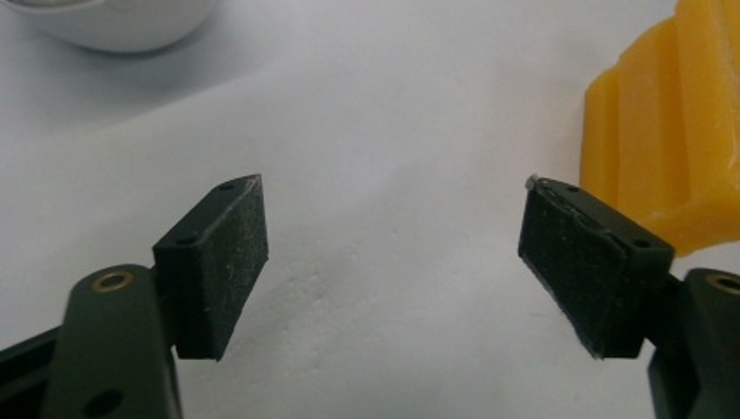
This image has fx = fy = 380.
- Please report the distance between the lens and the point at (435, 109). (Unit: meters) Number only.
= 0.192
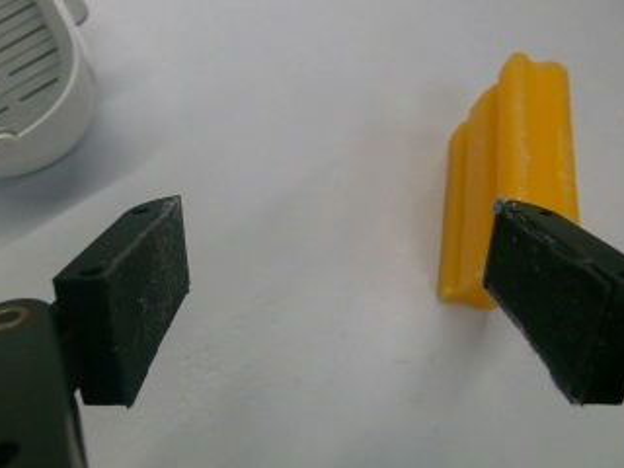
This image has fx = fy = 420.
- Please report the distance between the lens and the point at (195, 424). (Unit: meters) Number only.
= 0.180
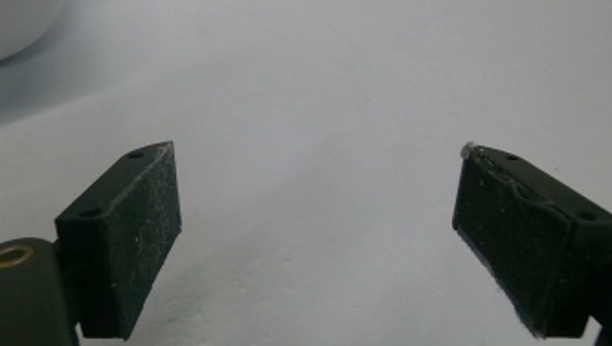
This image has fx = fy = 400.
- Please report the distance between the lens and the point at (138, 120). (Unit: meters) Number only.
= 0.161
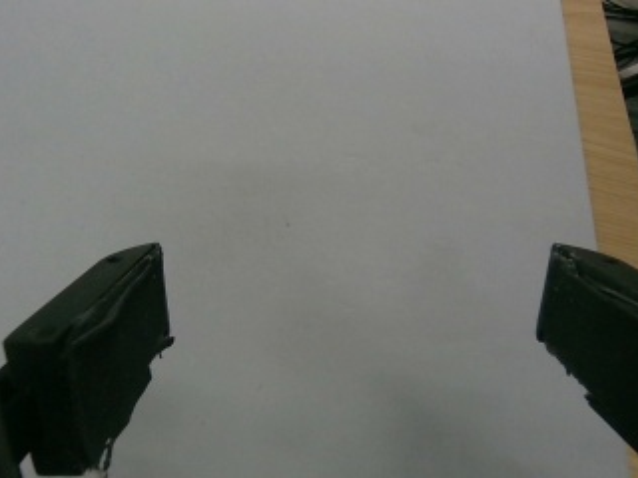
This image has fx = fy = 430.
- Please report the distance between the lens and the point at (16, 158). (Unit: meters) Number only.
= 0.178
